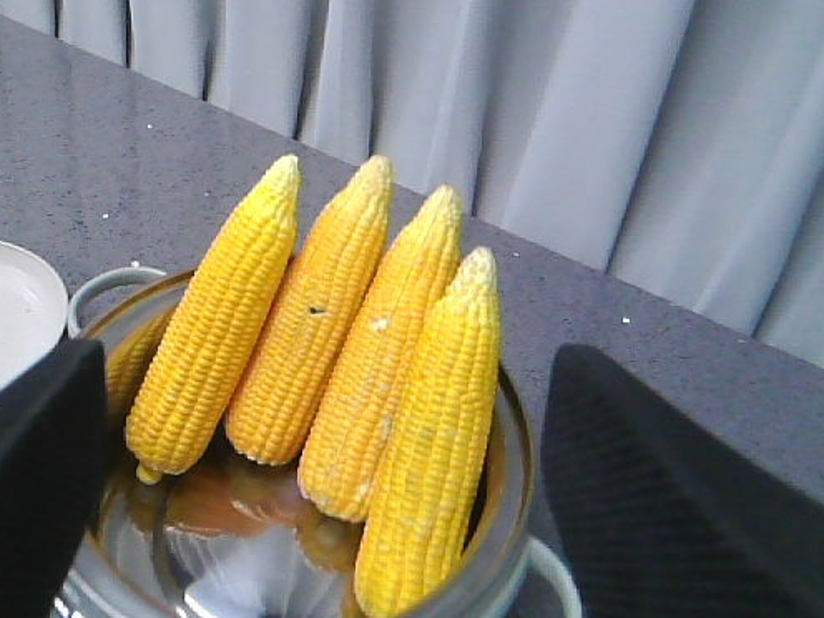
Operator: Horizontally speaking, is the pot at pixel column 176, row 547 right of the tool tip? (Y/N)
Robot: N.
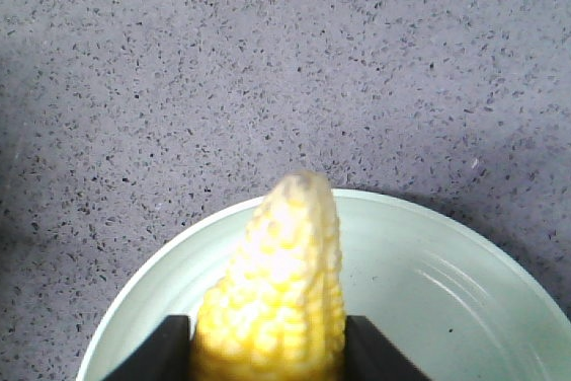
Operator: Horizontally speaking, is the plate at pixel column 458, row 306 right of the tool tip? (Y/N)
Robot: Y.
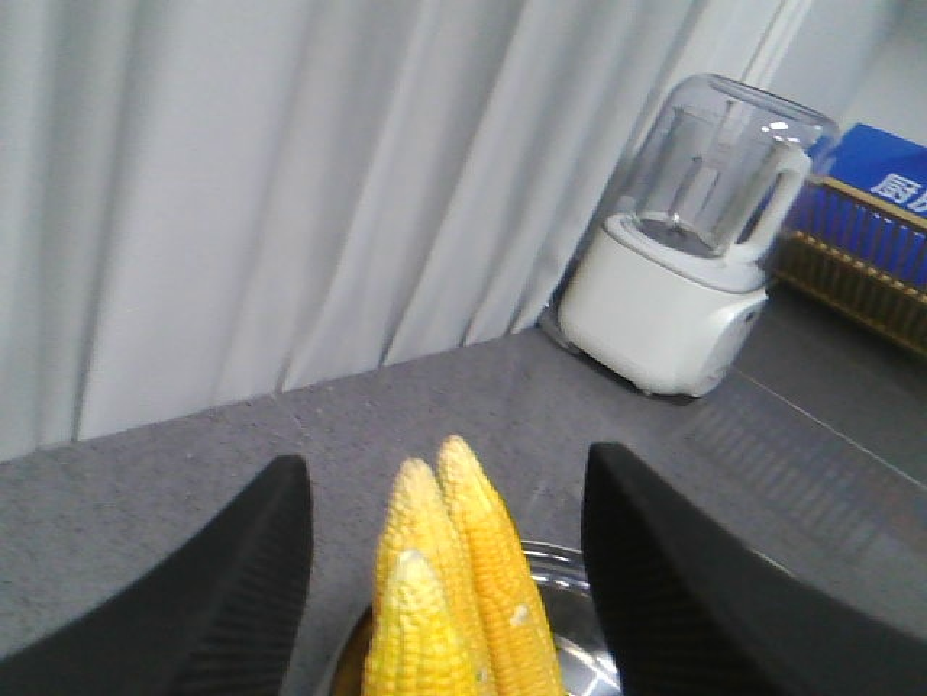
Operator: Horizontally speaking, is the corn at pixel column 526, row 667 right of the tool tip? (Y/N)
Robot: Y.
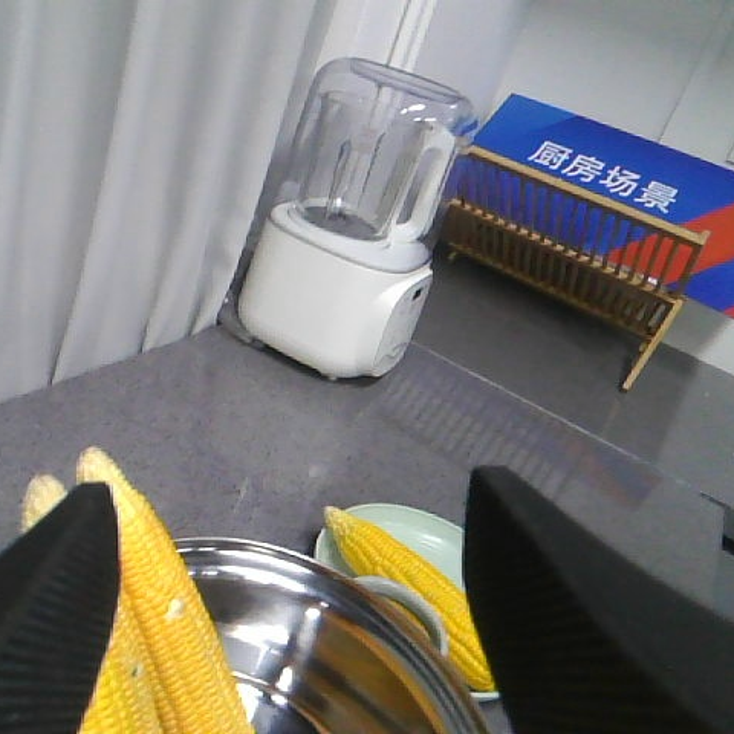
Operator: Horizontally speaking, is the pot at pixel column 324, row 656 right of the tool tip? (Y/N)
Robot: Y.
